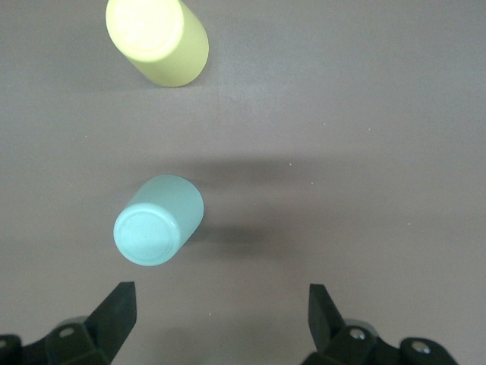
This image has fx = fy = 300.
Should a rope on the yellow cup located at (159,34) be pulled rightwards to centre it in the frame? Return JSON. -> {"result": "yes"}
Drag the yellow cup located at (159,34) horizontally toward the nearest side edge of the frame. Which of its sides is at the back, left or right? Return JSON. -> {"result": "right"}
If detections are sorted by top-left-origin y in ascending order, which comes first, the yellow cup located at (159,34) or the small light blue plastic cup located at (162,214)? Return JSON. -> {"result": "the yellow cup"}
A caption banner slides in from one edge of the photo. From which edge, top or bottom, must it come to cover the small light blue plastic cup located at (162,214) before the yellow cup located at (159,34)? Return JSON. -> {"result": "bottom"}
